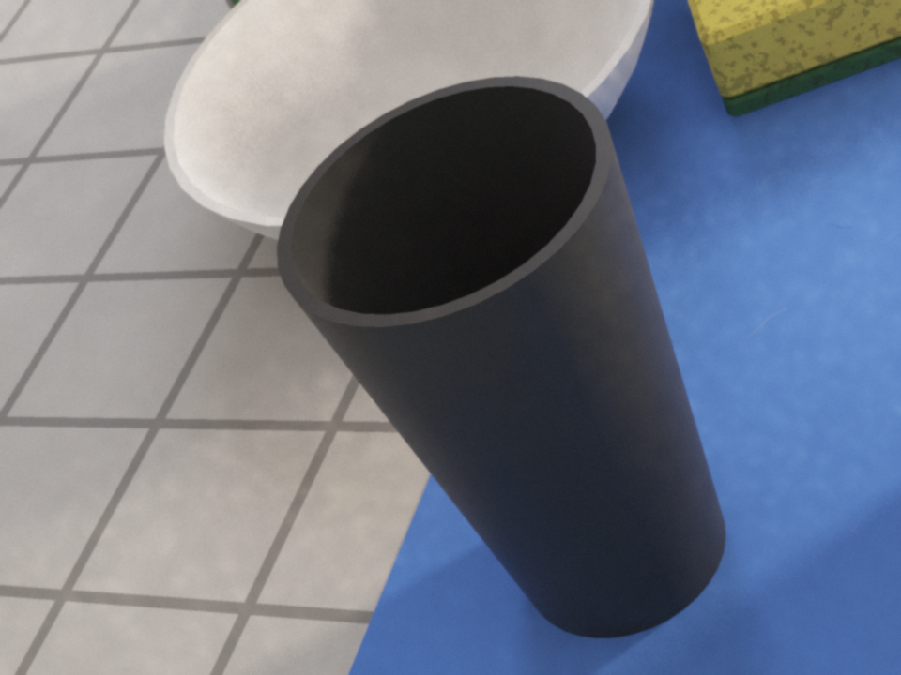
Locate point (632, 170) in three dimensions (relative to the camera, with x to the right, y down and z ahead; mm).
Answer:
(49, -45, 515)

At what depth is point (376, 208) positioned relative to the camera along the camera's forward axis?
1.254 ft

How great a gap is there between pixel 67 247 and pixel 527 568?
0.256 metres

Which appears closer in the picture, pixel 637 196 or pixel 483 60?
pixel 637 196

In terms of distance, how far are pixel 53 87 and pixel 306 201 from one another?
12.89 inches

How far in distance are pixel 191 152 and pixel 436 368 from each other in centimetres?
21.8

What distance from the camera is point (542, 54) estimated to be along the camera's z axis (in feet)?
1.838

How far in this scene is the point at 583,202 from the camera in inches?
13.19

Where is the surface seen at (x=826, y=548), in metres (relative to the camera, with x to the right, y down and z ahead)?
(0.079, 0.045, 0.402)

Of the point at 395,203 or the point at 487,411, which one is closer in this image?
the point at 487,411

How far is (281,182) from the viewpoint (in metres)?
0.551

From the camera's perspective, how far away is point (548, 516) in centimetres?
37.3

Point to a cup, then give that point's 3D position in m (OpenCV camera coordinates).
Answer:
(523, 356), at (0.013, 0.003, 0.339)

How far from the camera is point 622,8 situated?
1.738ft

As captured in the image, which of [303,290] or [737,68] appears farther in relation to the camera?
[737,68]

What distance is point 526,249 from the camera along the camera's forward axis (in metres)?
0.397

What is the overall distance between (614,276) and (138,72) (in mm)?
348

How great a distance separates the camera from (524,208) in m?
0.389
